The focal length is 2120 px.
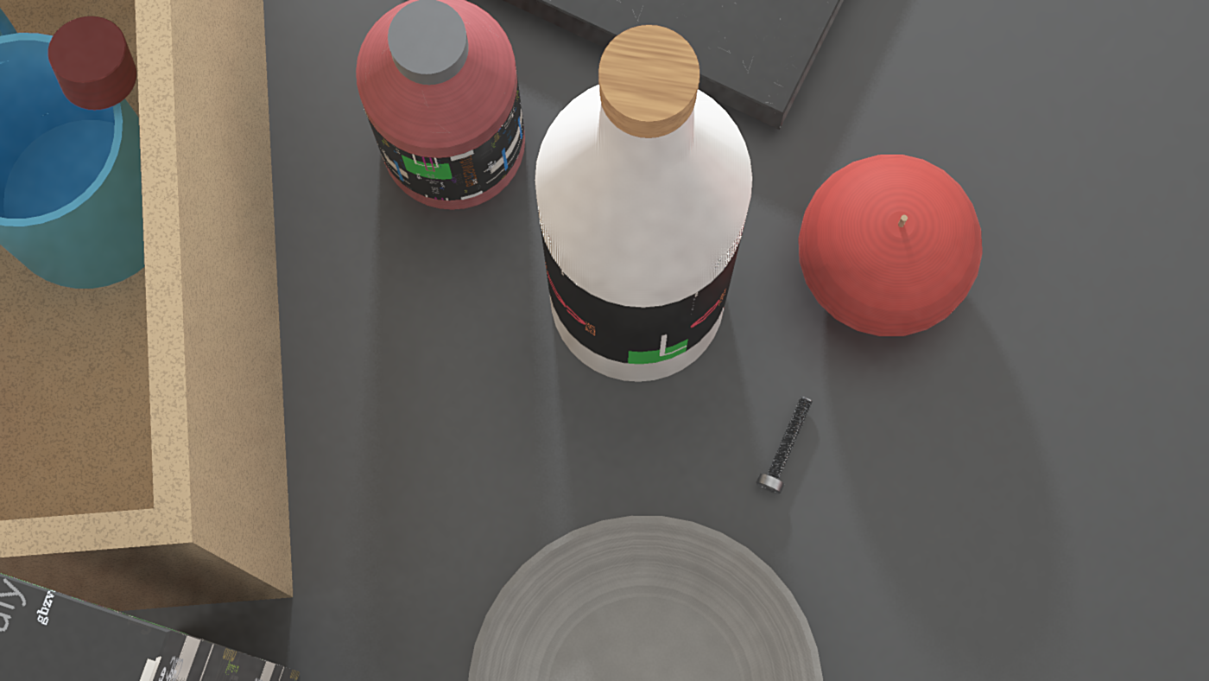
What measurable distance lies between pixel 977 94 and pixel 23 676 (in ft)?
1.662

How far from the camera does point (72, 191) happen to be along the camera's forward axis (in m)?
0.929

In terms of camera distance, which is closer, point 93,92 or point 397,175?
point 93,92

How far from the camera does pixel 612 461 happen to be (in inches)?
35.87

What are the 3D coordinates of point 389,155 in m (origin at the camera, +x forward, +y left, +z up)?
(0.884, 0.089, 0.077)

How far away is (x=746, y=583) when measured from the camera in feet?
2.894

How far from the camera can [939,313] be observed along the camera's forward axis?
0.877 meters

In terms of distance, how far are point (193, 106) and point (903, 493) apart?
0.349 m

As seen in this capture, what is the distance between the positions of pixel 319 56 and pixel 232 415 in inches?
8.91

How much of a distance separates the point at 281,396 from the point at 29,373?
0.110m

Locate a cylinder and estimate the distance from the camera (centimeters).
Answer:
(92,62), 80.5 centimeters

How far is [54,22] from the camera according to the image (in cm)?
94.8

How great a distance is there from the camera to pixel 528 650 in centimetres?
88.5

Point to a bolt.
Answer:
[784, 448]

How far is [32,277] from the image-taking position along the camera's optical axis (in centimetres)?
92.5

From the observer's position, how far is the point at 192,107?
2.453 ft

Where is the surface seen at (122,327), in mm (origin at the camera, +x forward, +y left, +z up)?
(920, 209, 5)

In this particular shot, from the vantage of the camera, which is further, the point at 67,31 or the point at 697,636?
the point at 697,636
